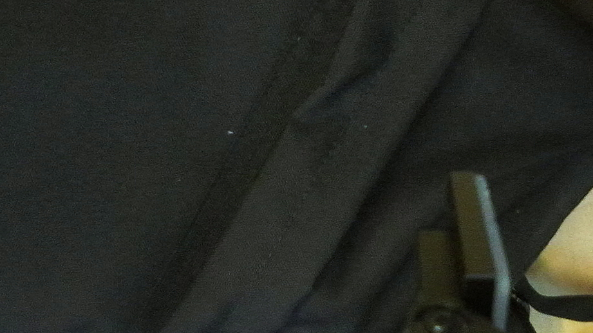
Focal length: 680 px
Let me know how far beyond the point at <454, 300> the point at <370, 89> sits along the viewing direction. Answer: 16.2 cm
So how far away from us is the point at <197, 107> in this picture? Answer: 27.7 cm
Range to the point at <249, 270>? Answer: 29.9 cm
Tell me how far into the scene the point at <268, 126> sits, measured from the camera. Answer: 28.3 cm
How much distance separates the camera from the point at <218, 314>? Answer: 30.6 cm
How far is the point at <461, 132> from me, looking through this camera? Answer: 30.1 cm
Length of the straight line joining the point at <218, 314> and the point at <268, 126>? Answer: 8.8 cm
